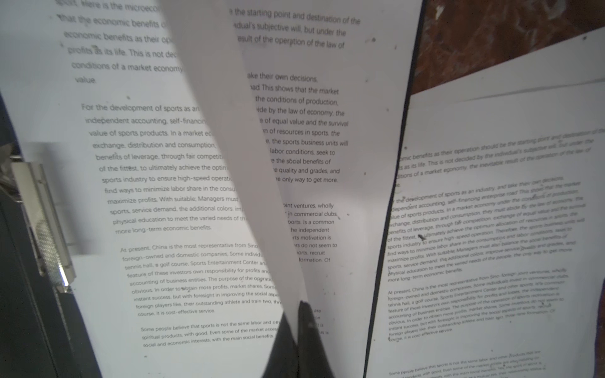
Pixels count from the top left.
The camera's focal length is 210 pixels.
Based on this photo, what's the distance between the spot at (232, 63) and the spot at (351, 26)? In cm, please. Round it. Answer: 7cm
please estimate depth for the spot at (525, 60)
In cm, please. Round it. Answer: 13cm
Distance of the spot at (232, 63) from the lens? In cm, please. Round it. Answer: 12cm
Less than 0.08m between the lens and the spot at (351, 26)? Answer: no
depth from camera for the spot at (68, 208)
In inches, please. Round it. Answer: 5in
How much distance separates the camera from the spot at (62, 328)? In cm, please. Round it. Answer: 16cm
